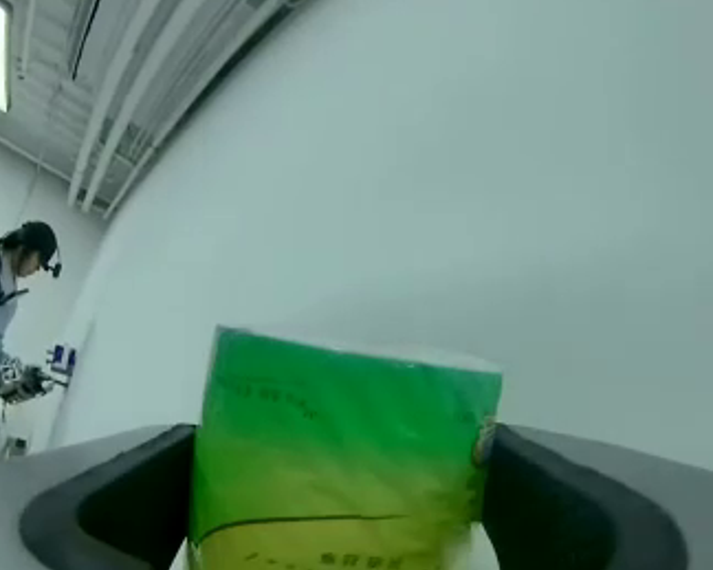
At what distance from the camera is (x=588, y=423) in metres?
0.13

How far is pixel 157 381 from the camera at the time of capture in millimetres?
448

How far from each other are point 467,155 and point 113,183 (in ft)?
11.56

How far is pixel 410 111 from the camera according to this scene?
0.30m

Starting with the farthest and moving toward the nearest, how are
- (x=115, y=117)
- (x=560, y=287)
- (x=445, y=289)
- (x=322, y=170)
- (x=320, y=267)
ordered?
(x=115, y=117) > (x=322, y=170) > (x=320, y=267) > (x=445, y=289) > (x=560, y=287)

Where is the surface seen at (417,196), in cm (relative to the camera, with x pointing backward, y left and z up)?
(-25.2, -4.8, 6.9)

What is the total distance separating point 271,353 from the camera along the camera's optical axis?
0.07 metres

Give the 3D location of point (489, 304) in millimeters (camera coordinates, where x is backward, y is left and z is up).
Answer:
(-183, -76, -12)

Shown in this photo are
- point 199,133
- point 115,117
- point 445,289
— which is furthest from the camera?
point 115,117

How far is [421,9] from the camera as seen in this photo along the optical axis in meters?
0.38

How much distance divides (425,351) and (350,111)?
0.32 meters

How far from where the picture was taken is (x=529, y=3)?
0.816ft

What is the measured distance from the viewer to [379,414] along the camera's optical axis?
0.210 feet

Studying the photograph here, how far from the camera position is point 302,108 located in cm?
49.1

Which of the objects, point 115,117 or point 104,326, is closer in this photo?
point 104,326

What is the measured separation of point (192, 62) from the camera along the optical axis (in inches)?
54.65

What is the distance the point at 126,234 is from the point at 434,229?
172.6 cm

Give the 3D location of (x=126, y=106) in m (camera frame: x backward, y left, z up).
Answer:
(-1.556, 1.357, 1.046)

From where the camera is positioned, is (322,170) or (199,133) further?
(199,133)

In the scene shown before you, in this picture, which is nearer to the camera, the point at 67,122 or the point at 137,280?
the point at 137,280

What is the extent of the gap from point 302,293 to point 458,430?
0.794 feet

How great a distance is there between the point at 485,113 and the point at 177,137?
1.99 metres

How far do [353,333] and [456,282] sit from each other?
0.08m
